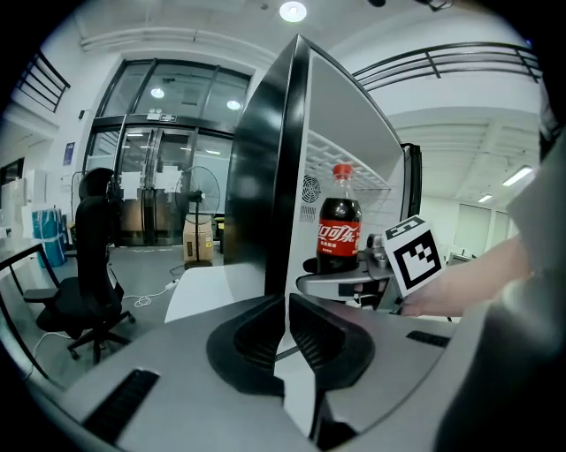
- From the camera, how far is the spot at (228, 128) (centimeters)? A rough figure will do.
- 246 cm
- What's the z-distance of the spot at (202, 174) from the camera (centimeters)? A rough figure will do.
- 242 cm
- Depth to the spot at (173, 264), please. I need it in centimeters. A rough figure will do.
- 170 cm
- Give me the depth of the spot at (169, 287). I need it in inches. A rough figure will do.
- 46 in
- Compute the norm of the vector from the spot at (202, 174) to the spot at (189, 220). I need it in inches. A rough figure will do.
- 43 in
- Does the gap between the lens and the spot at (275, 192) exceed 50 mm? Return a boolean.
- true
